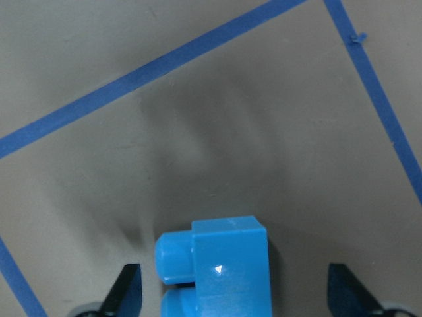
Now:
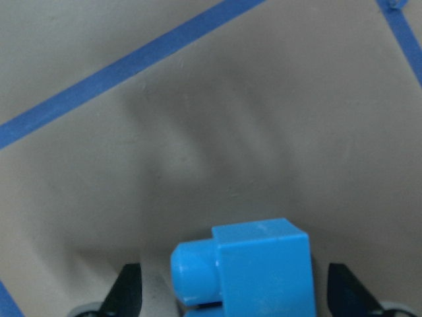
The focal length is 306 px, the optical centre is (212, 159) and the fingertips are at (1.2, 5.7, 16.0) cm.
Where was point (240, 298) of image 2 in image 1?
[208, 279]
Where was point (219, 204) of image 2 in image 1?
[200, 201]
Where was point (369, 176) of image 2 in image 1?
[326, 183]
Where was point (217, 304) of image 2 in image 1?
[191, 285]
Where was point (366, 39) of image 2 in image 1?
[330, 67]
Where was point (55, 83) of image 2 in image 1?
[79, 89]
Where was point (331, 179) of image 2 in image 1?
[294, 184]
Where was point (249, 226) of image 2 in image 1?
[222, 221]
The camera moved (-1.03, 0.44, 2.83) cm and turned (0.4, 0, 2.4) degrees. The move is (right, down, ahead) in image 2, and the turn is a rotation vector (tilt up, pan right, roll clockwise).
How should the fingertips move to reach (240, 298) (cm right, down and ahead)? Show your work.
Match in image 1: (208, 279)
Lens distortion: small
Corrected for the turn = (208, 279) rotated by (-0.4, 0, -2.4) degrees = (213, 282)
Parallax in x = 213 − 240 = -27 px
Pixels from centre = 213 − 212 = 1 px
Depth = (focal length × move right − pixels from centre × move ahead) ÷ parallax = (306 × (-1.03) − 1 × 2.83) ÷ (-27) = (-315.18 − 2.83) ÷ (-27) = -318.01 ÷ (-27) = 11.8 cm
Right of the camera = (x − centre x) × depth ÷ focal length = (240 − 212) × 11.8 ÷ 306 = 1.1 cm
Down from the camera = (y − centre y) × depth ÷ focal length = (298 − 159) × 11.8 ÷ 306 = 5.4 cm
From the fingertips = (right, down, depth) − fingertips = (1.1, 5.4, 11.8) − (1.2, 5.7, 16.0) = (-0.1, -0.3, -4.2) cm
Between the fingers? maybe
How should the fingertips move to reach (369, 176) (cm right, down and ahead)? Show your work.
Match in image 1: (326, 183)
Lens distortion: small
Corrected for the turn = (326, 183) rotated by (-0.4, 0, -2.4) degrees = (327, 180)
Parallax in x = 327 − 369 = -42 px
Pixels from centre = 327 − 212 = 115 px
Depth = (focal length × move right − pixels from centre × move ahead) ÷ parallax = (306 × (-1.03) − 115 × 2.83) ÷ (-42) = (-315.18 − 325.45) ÷ (-42) = -640.63 ÷ (-42) = 15.3 cm
Right of the camera = (x − centre x) × depth ÷ focal length = (369 − 212) × 15.3 ÷ 306 = 7.8 cm
Down from the camera = (y − centre y) × depth ÷ focal length = (176 − 159) × 15.3 ÷ 306 = 0.9 cm
From the fingertips = (right, down, depth) − fingertips = (7.8, 0.9, 15.3) − (1.2, 5.7, 16.0) = (6.6, -4.8, -0.7) cm
Between the fingers? no
